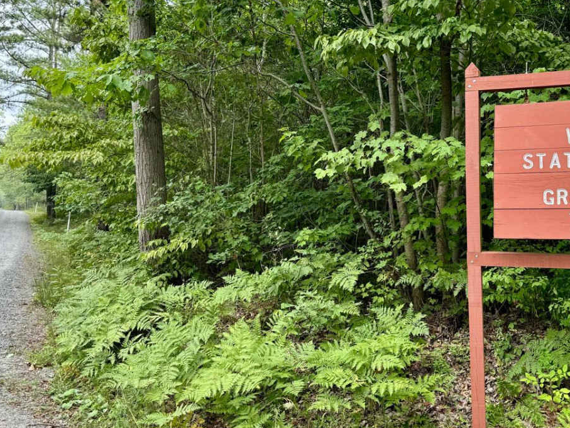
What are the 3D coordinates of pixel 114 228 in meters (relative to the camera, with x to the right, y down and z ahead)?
(-3.50, 0.29, 9.94)

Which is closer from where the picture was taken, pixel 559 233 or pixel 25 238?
pixel 559 233

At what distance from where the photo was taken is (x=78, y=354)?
525cm

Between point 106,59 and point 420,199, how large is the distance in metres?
5.97

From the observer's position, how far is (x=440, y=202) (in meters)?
4.80

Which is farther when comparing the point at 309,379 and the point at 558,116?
the point at 309,379

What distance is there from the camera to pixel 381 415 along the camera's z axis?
3.60 m

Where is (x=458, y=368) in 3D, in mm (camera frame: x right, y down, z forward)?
(1613, 1421, 4168)

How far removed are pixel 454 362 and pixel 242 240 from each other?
11.1 feet

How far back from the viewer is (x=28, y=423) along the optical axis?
4.13m

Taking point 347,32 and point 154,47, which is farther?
point 154,47

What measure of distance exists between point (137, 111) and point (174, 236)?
7.49 ft

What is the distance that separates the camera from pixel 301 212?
694cm

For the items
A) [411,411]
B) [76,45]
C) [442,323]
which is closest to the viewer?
[411,411]

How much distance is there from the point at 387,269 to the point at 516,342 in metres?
1.61

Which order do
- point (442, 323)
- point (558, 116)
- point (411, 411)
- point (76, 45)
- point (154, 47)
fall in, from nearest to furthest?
point (558, 116)
point (411, 411)
point (442, 323)
point (154, 47)
point (76, 45)

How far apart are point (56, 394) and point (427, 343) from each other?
3611mm

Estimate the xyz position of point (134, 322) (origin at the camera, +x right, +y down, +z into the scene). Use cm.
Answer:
(-161, 117, 523)

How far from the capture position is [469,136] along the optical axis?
320 centimetres

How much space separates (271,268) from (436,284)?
7.33ft

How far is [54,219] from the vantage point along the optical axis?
2568cm

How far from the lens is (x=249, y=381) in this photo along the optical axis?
360cm

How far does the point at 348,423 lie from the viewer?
357cm
